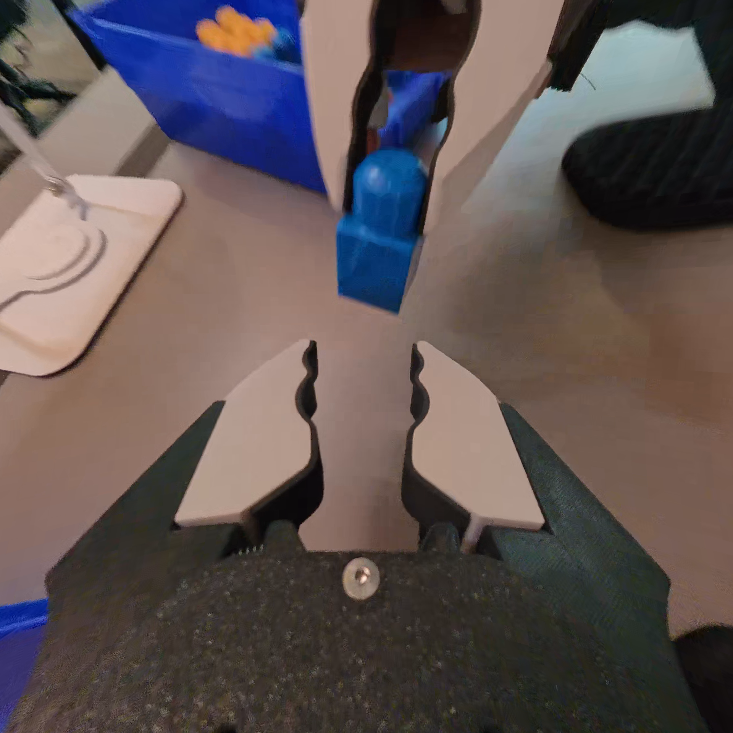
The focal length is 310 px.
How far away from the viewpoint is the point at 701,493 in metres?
0.172

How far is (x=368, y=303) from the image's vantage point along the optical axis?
0.143 m

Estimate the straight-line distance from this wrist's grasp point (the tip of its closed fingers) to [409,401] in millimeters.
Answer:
79

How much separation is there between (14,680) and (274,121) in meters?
0.391

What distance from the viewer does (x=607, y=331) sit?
0.710 ft

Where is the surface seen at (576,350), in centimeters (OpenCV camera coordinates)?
(14.6, -1.1, 21.3)

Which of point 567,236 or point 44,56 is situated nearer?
point 567,236

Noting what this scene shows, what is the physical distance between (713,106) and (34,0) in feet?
16.556

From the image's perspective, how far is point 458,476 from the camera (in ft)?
0.230

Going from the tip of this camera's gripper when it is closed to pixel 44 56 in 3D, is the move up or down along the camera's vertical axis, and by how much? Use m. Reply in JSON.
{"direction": "up", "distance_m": 2.225}

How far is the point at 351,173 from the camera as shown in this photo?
112 mm

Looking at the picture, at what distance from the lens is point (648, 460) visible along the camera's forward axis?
18.1 centimetres

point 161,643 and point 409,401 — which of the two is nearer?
point 161,643

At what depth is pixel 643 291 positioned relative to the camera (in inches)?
8.92

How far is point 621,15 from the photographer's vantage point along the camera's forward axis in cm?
16.9

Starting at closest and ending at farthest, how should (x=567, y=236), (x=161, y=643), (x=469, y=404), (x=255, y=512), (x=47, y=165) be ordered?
1. (x=161, y=643)
2. (x=255, y=512)
3. (x=469, y=404)
4. (x=567, y=236)
5. (x=47, y=165)

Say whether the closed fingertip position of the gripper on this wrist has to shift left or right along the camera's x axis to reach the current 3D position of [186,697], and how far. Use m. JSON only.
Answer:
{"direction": "left", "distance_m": 0.021}

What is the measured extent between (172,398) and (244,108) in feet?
0.795

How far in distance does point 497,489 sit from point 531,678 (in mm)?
32

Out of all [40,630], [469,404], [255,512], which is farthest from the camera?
[40,630]

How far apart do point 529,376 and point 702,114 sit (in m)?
0.293

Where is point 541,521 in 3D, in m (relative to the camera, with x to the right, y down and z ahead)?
(0.035, 0.031, 0.062)

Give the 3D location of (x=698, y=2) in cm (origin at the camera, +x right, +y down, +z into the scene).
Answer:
(19.4, -21.3, 17.9)

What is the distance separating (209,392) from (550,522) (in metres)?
0.224

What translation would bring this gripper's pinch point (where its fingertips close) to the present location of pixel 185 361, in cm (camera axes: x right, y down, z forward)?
(-13.8, 0.5, 9.4)

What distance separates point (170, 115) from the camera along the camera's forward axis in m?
0.320
